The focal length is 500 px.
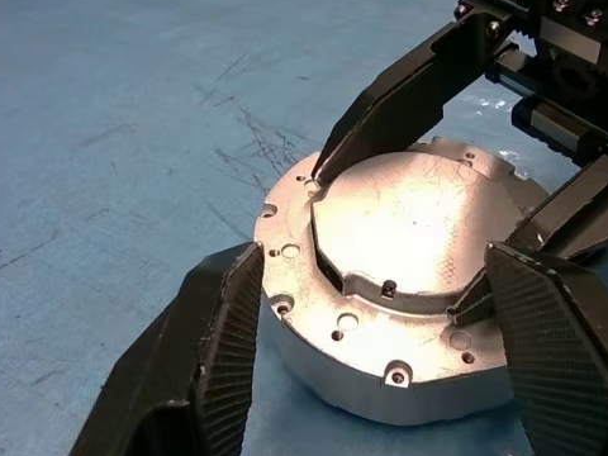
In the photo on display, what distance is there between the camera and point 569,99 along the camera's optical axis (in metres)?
0.144

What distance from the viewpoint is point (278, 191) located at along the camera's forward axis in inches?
6.25

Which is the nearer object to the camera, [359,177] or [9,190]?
[359,177]

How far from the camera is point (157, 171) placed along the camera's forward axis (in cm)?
22.5

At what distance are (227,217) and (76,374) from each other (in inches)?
3.10

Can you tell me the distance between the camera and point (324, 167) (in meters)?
0.154

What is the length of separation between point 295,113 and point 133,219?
0.101 metres

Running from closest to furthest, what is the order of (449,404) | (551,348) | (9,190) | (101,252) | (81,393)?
1. (551,348)
2. (449,404)
3. (81,393)
4. (101,252)
5. (9,190)

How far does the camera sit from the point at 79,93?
0.281 m

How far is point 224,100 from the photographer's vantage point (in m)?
0.270

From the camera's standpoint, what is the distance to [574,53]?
0.126 metres

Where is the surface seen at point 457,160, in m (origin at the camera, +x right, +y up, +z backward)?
(0.050, 0.022, -0.160)

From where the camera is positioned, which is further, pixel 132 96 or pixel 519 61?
pixel 132 96

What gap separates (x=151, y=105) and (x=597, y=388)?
9.95 inches

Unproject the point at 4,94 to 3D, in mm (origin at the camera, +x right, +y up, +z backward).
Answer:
(-166, 75, -282)

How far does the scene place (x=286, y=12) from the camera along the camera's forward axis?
37.3cm

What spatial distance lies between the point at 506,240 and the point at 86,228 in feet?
0.513

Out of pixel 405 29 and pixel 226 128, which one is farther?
pixel 405 29

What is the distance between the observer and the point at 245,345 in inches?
3.74

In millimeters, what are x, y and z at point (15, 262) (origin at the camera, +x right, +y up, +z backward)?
(-105, -13, -187)

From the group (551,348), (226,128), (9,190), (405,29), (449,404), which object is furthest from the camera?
(405,29)

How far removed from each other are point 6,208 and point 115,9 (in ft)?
0.758

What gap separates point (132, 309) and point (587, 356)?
142 mm
